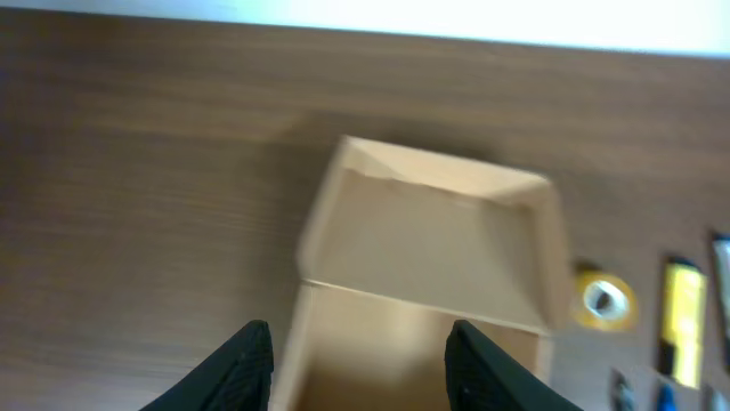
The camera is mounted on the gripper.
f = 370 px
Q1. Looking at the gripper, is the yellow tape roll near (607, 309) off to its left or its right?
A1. Right, that's it.

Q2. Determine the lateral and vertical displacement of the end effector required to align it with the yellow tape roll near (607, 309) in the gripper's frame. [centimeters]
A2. It's 23.9 cm to the right and 18.1 cm down.

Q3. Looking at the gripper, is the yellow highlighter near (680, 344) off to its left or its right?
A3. Right, that's it.

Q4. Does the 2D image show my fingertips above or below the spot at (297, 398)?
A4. In the 2D image, the fingertips are above the spot at (297, 398).

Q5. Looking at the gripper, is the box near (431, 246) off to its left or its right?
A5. Right, that's it.

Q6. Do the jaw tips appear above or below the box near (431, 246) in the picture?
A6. In the picture, the jaw tips are below the box near (431, 246).

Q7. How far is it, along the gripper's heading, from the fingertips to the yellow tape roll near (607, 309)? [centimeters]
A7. 21.2 cm more.

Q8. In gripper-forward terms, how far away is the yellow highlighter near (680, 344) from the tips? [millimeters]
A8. About 190 mm along the axis.

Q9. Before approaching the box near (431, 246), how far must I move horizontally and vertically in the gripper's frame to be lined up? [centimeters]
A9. Aligning the claw with the box near (431, 246) in the gripper frame takes 5.8 cm to the right and 10.4 cm down.

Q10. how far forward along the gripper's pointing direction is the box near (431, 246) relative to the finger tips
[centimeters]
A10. Roughly 20.9 cm ahead of the tips.

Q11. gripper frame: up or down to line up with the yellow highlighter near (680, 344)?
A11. You'd move down.

